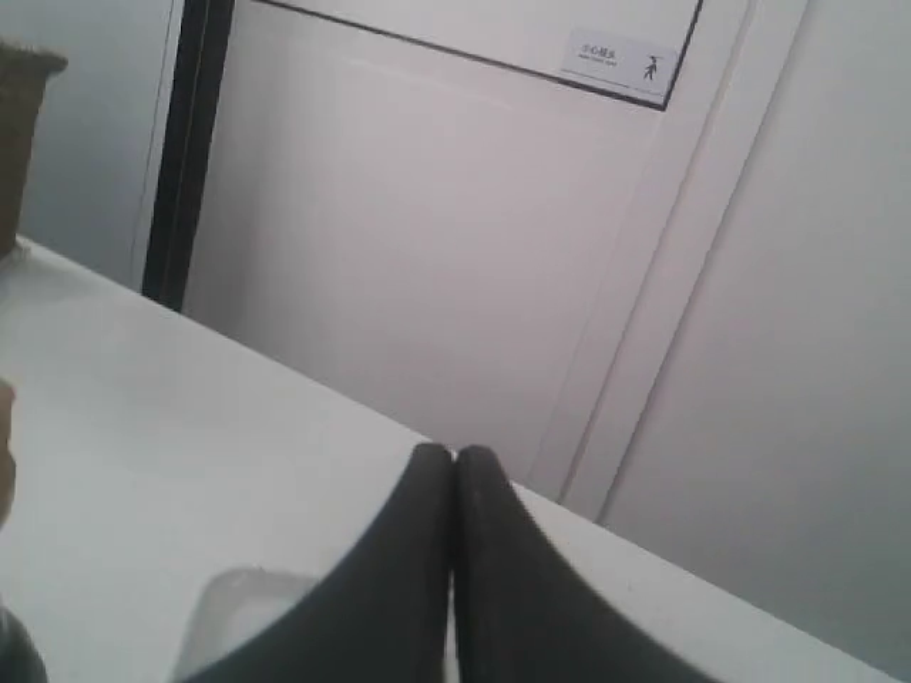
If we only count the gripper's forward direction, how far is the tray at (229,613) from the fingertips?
0.232 m.
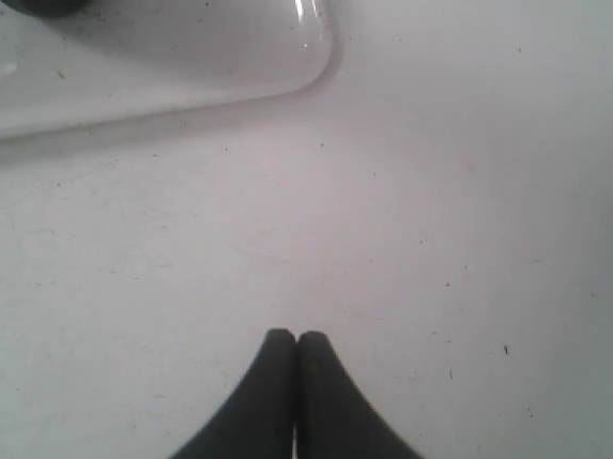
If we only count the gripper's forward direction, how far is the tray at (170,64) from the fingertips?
0.224 m.
